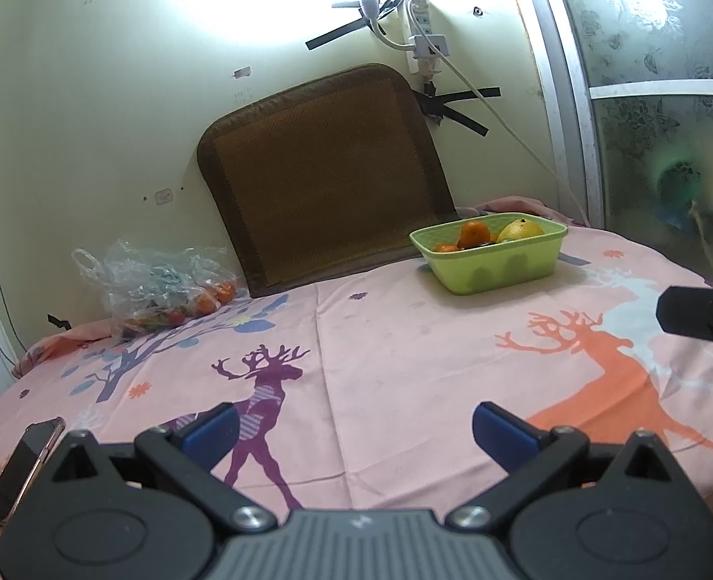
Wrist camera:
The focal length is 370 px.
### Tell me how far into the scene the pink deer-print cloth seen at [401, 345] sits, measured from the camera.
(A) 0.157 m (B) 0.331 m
(B)

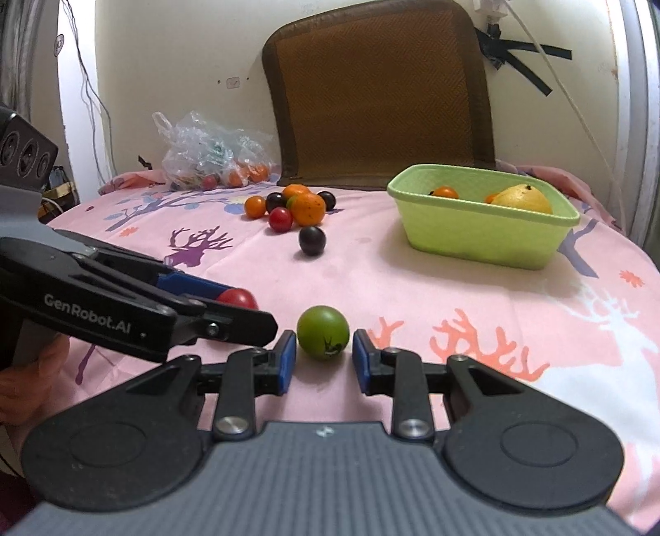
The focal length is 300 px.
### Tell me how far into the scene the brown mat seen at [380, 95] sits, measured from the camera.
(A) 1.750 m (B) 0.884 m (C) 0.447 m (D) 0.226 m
(C)

